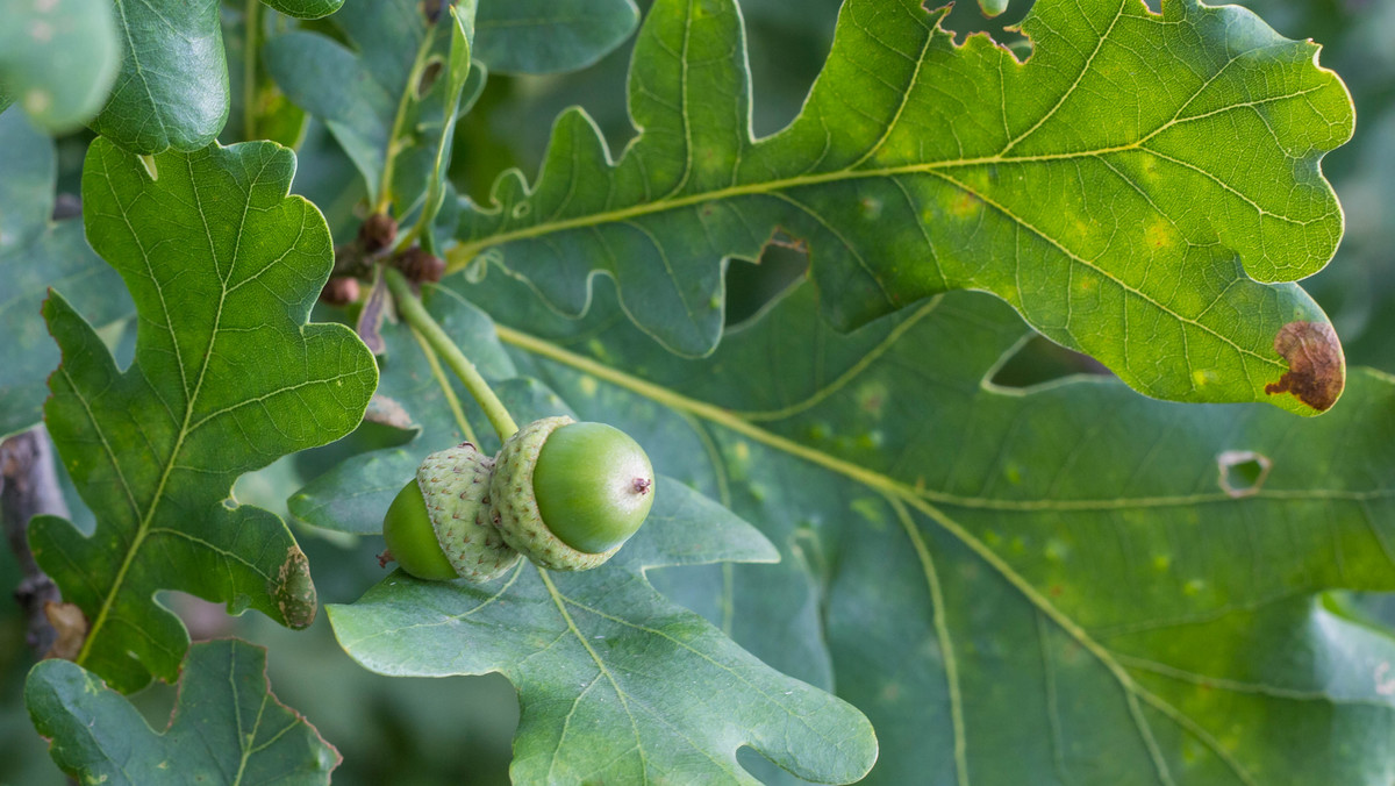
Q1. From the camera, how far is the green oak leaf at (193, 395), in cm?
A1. The depth is 20.3 cm.

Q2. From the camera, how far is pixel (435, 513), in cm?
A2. The depth is 19.6 cm.

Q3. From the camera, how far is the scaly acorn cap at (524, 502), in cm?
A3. The depth is 19.4 cm.

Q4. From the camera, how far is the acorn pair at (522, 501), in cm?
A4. The depth is 19.4 cm.

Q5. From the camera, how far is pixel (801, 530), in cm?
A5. The depth is 28.2 cm.

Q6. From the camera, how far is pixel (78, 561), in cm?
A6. The depth is 22.5 cm.

